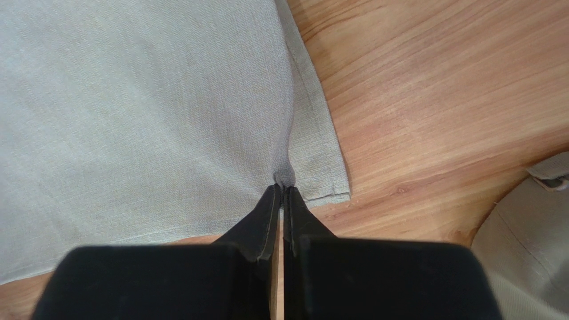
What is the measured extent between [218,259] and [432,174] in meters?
0.199

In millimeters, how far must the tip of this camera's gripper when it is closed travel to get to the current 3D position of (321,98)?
76

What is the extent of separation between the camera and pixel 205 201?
248 millimetres

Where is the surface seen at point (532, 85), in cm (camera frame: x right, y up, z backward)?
(14.6, 4.3, -16.4)

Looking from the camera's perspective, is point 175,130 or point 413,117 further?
point 175,130

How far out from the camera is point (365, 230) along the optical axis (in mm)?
229

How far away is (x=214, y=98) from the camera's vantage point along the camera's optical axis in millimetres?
204

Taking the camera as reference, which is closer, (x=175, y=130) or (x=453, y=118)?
(x=453, y=118)

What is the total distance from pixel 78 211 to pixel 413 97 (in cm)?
31.2

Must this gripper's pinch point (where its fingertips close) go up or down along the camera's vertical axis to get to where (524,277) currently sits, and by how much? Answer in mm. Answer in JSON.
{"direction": "down", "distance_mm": 47}

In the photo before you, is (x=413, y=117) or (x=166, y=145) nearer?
(x=413, y=117)

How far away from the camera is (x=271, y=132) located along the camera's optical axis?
20.7 centimetres

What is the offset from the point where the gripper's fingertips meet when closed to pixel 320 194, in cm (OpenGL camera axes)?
(3.1, -1.0, -7.2)

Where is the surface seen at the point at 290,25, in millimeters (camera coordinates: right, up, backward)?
(6, 82, -175)

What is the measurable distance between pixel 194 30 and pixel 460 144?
19.0cm

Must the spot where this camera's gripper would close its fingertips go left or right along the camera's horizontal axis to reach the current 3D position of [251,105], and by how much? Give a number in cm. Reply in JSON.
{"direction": "left", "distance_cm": 2.0}

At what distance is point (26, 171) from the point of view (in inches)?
10.51

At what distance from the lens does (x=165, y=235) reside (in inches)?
10.70

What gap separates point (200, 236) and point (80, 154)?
128 mm

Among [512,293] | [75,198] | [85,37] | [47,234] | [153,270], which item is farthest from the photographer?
[47,234]

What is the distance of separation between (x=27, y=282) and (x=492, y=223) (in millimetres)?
503

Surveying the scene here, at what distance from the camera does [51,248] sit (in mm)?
306

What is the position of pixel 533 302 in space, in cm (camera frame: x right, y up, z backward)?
(13.4, -7.6, -15.2)

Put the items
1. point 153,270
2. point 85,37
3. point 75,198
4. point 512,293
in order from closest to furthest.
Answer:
point 153,270
point 512,293
point 85,37
point 75,198

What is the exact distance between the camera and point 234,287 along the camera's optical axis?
42 millimetres

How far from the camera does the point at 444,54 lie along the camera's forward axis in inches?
6.54

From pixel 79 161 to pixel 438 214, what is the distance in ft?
0.989
